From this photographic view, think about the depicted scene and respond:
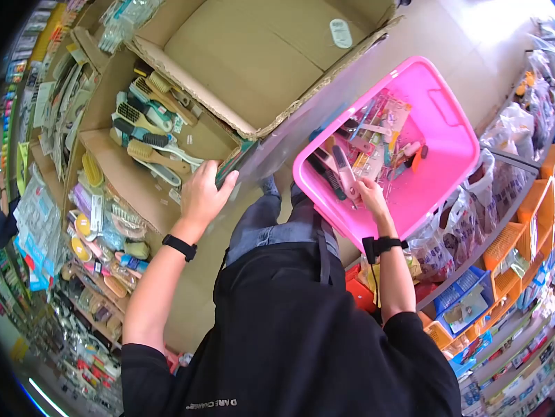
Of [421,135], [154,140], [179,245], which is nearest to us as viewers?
[179,245]

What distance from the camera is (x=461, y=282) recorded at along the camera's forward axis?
22.10 inches

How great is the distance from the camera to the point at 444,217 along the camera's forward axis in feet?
2.972

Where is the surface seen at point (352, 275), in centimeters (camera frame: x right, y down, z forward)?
(43.0, 39.5, 114.7)

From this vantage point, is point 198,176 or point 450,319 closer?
point 198,176

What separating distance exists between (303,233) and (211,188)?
26.9 cm

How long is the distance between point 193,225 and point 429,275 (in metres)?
1.387

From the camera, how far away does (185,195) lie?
0.389 metres

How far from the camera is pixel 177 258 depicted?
1.102ft

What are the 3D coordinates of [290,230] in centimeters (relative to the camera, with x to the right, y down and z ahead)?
(3.4, 5.9, 57.4)

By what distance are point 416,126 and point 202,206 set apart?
828 mm

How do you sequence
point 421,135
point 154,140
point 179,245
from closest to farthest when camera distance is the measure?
point 179,245 < point 154,140 < point 421,135

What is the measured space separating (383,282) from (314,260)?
0.162m

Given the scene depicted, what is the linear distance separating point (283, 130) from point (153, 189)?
0.388m

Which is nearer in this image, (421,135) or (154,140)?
(154,140)

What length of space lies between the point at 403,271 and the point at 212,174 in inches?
17.14

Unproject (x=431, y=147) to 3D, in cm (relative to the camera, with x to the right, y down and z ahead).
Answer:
(62.2, -25.0, 67.3)

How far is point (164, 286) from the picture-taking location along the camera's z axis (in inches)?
11.36

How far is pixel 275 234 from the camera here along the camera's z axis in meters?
0.585

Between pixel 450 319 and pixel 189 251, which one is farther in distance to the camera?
pixel 450 319

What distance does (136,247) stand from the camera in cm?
59.6

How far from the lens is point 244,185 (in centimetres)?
102.4

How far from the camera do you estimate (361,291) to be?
1.100 m
